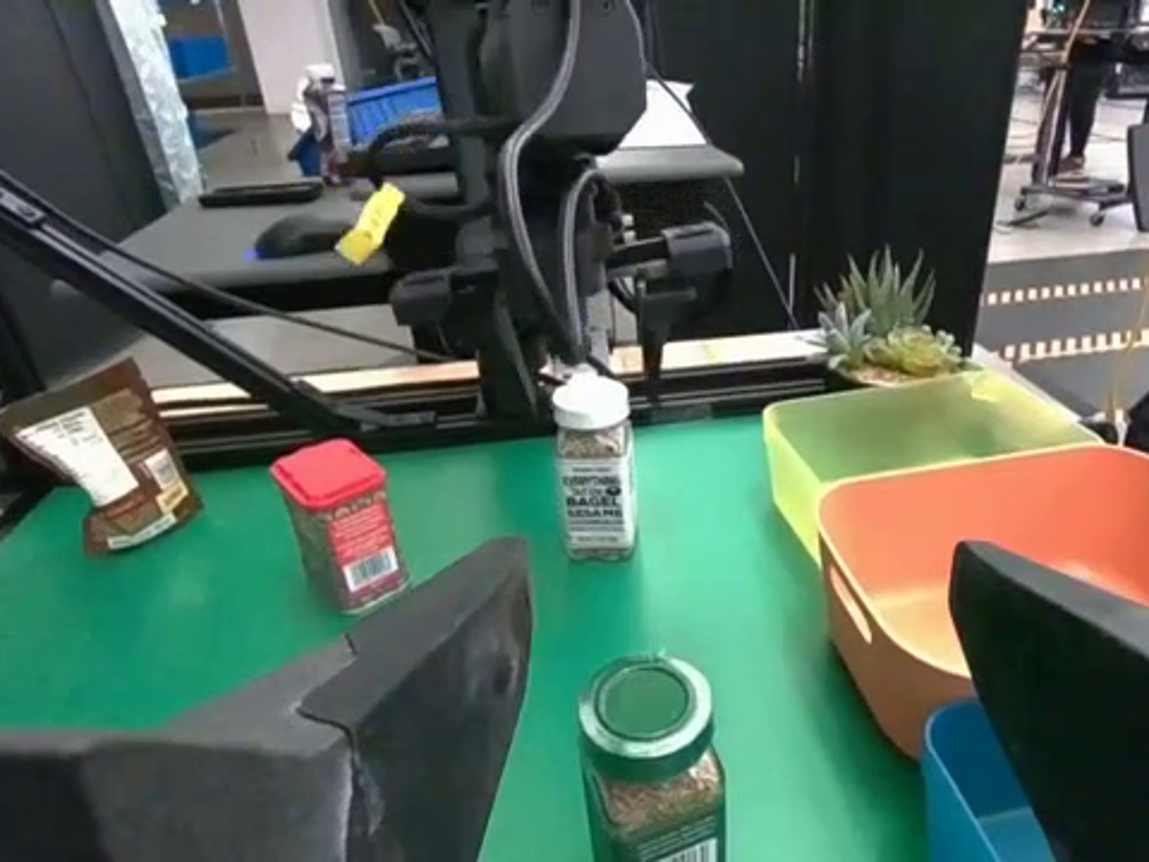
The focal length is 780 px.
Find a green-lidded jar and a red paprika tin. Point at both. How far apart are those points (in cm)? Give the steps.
Green-lidded jar: pixel (652, 767), depth ~ 24.0 cm
Red paprika tin: pixel (326, 477), depth ~ 44.0 cm
Gap in the image plane ~ 20.7 cm
Depth gap = 44.0 - 24.0 = 20.0 cm
Straight-line distance = sqrt(gap in the image plane**2 + depth gap**2) = sqrt(20.7**2 + 20.0**2) = 28.8 cm
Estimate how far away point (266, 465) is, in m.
0.621
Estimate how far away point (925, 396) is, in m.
0.557
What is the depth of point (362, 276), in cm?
91.5
